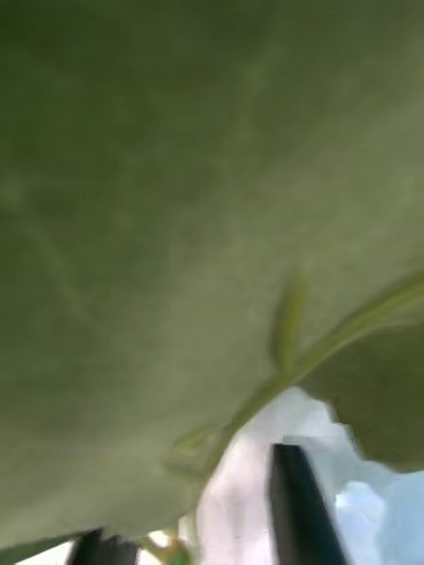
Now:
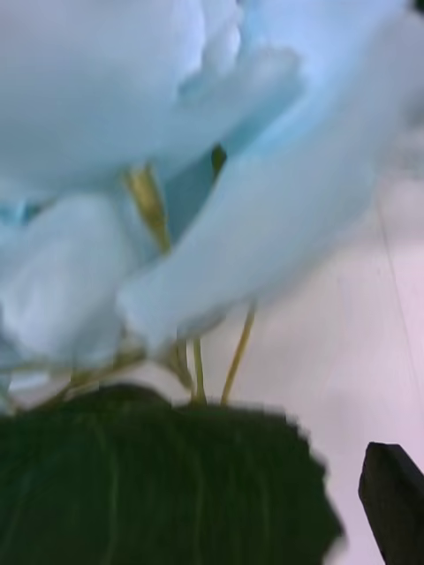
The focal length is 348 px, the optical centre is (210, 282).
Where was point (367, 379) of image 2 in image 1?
out of view
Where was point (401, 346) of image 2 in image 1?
out of view
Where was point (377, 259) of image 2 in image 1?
out of view
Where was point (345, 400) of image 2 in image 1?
out of view
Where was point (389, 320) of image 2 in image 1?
out of view
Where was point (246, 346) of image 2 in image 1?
out of view
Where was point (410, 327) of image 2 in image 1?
out of view
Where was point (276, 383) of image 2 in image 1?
out of view
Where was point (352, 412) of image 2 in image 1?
out of view
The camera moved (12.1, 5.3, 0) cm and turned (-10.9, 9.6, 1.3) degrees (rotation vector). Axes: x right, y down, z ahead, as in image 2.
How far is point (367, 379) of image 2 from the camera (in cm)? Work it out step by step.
Same point in image 1: out of view, so can't triangulate
Depth ≈ 17.8 cm
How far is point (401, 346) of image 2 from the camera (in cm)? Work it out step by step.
Same point in image 1: out of view, so can't triangulate
Depth ≈ 17.7 cm
